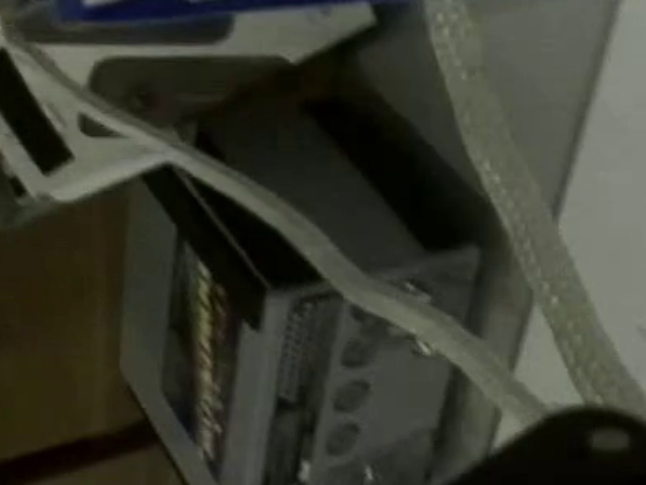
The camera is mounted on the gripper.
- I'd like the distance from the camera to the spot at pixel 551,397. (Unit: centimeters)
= 75.1
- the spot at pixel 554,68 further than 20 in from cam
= Yes.
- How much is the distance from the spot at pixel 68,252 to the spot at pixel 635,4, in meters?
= 0.432
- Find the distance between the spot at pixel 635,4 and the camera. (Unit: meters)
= 0.618
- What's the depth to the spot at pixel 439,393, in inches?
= 31.6
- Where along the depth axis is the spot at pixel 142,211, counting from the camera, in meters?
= 0.841
